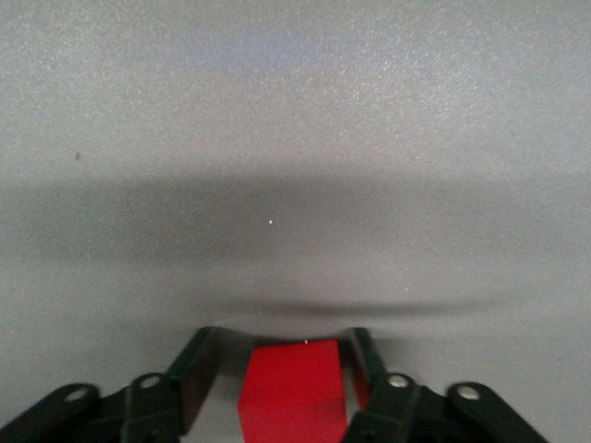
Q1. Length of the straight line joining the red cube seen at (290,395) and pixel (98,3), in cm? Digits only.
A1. 14.5

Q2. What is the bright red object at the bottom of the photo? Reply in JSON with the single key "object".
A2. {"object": "cube"}

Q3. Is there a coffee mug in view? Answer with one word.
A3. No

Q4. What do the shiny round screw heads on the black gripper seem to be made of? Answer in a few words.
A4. Silvery metal

